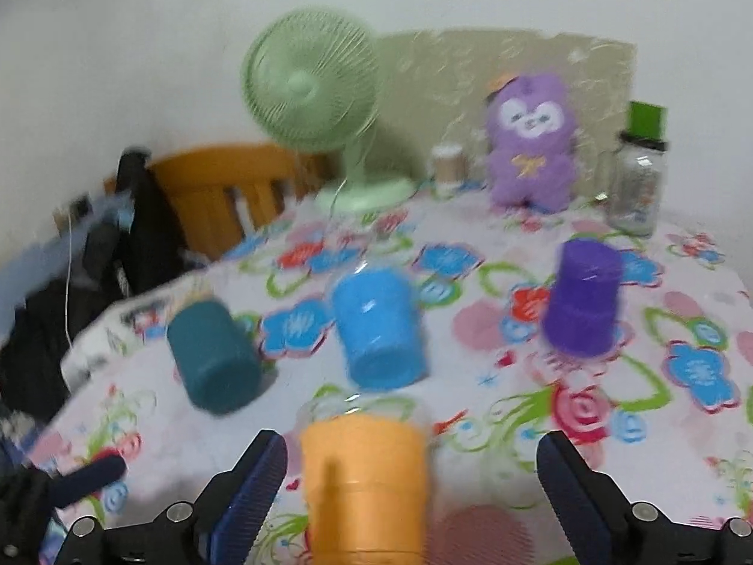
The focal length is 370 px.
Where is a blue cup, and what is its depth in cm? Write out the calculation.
Position in the image: (375, 301)
Edges: (366, 266), (392, 389)
Span in the image = √((392 - 366)² + (389 - 266)²) = 126 px
True span ≈ 9.1 cm
Distance = focal length × true span / span in the image = 370 × 9.1 / 126 = 26.7 cm
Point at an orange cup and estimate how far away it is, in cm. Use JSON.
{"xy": [365, 464], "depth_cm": 15.6}
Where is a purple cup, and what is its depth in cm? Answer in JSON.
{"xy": [579, 323], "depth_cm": 25.3}
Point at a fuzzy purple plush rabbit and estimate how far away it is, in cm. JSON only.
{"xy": [532, 124], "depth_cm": 44.5}
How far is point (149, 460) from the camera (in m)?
0.226
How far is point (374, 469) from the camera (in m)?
0.155
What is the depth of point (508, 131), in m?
0.464
